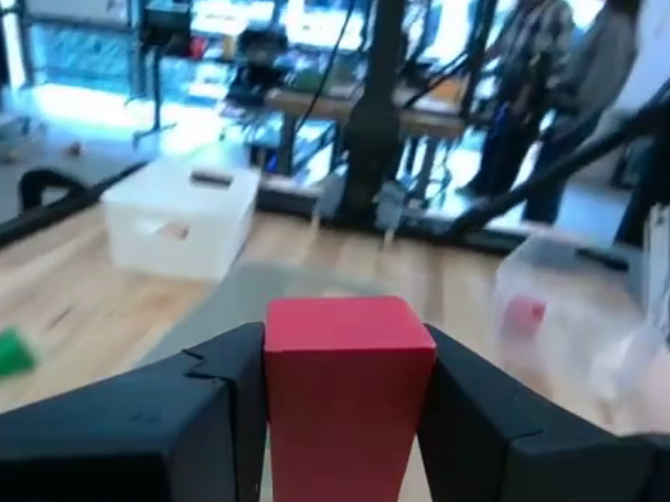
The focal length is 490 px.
> Need depth of the block near (x=347, y=400) from the camera. Answer in meters.
Depth: 0.09 metres.
> Any idea how far the spot at (x=111, y=9) is from the block near (x=347, y=400)? Answer in meters.
I get 5.11 metres.
> The spot at (x=209, y=181) vs the spot at (x=421, y=88): is the first one nearer the camera?
Yes.
> Roughly how far is the spot at (x=207, y=388) from the spot at (x=127, y=131) in the actual scene? Answer in meters.
Somewhere around 4.64 metres.
> Tell me if the spot at (x=111, y=9) is nearer to the camera than 7 metres.
Yes.
> please estimate depth for the spot at (x=583, y=242)
Answer in meters.
Approximately 0.62 metres.
